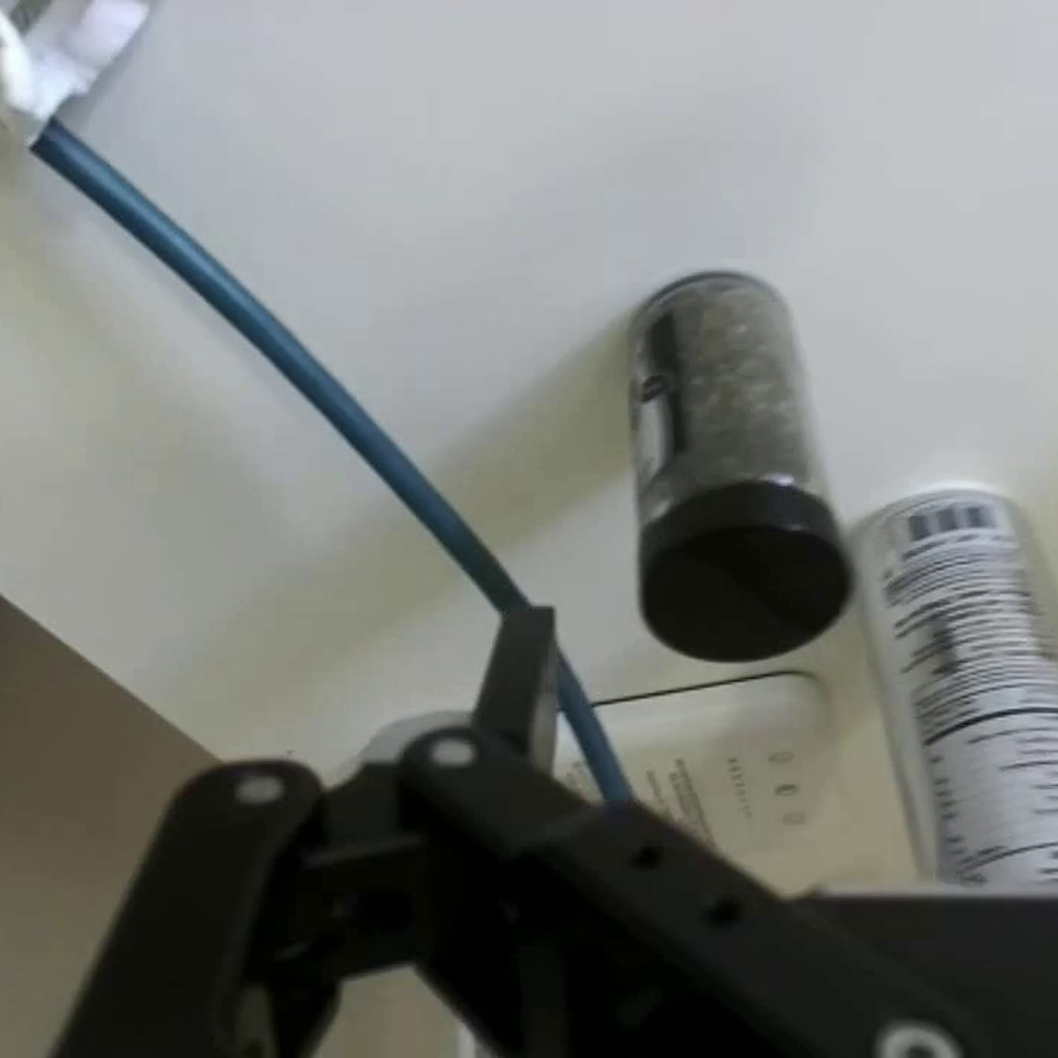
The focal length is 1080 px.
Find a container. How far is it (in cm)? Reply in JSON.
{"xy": [723, 397], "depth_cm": 23.5}
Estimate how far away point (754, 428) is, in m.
0.23
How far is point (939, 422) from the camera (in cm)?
31.2
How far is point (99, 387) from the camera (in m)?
0.30
